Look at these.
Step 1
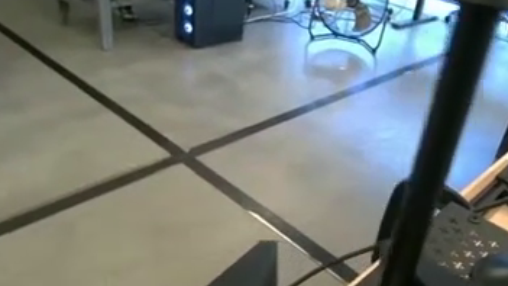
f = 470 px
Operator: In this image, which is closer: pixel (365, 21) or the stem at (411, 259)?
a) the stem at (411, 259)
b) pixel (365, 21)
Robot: a)
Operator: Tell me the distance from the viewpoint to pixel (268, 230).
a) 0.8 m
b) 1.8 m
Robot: b)
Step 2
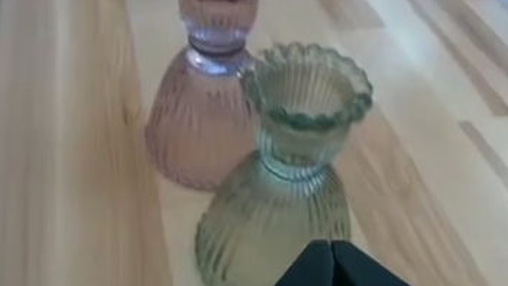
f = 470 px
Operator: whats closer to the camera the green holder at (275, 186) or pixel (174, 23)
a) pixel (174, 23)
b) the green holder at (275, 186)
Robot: b)
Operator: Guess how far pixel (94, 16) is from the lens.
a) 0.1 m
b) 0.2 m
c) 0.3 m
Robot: c)
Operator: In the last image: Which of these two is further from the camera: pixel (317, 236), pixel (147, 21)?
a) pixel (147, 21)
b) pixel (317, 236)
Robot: a)
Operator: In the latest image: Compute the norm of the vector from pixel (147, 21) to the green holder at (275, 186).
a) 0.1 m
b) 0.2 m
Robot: b)
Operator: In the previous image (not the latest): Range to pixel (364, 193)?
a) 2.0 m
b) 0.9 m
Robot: a)
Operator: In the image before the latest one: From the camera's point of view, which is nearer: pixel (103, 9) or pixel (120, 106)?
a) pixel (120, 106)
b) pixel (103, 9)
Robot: a)
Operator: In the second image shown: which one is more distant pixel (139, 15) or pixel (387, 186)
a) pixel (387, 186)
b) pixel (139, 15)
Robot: b)
